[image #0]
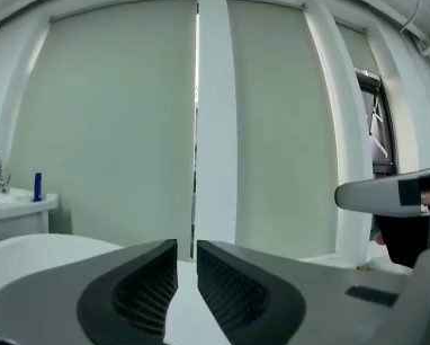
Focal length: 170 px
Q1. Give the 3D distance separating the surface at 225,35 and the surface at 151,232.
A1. 134.3cm

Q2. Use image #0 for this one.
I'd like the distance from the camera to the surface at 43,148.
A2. 86.2cm

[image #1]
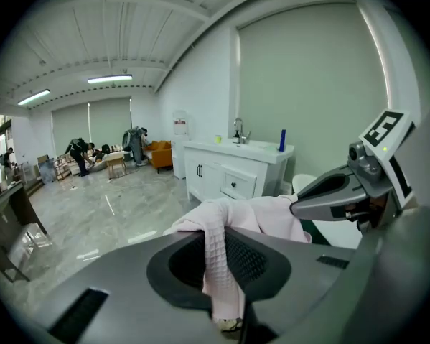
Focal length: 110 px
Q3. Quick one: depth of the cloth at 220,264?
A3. 8.2cm

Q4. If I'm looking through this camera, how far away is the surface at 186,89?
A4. 187.1cm

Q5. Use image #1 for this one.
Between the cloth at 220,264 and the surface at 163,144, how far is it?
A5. 286.2cm

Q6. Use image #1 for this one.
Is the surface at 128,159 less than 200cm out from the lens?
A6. No

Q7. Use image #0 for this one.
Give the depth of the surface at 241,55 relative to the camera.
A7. 108.2cm

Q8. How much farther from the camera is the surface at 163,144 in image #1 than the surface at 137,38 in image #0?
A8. 154.7cm

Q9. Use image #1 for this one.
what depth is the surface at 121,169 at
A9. 271.9cm

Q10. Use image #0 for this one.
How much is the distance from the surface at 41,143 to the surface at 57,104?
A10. 32.3cm

